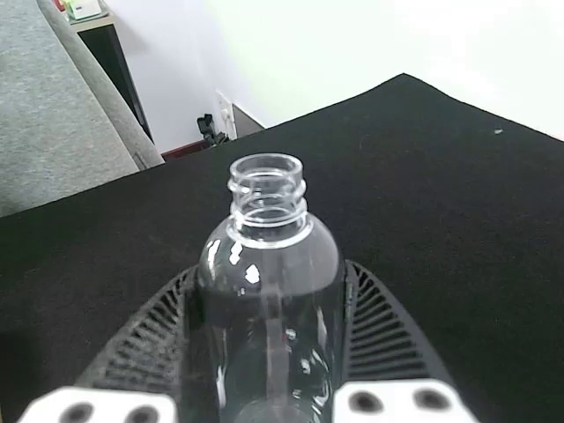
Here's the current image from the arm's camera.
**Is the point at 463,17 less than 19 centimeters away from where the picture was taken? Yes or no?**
No

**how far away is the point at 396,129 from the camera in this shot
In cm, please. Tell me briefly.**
From where the picture was taken, the point at 396,129 is about 43.3 centimeters away.

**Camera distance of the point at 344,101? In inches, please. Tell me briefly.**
From where the picture was taken, the point at 344,101 is about 19.8 inches away.

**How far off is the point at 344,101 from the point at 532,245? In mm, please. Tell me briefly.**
A string stretched from the point at 532,245 to the point at 344,101 would measure 283 millimeters.

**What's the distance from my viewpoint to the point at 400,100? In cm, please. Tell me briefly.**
In camera coordinates, the point at 400,100 has a depth of 48.1 centimeters.

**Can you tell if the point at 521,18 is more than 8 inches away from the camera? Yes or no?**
Yes

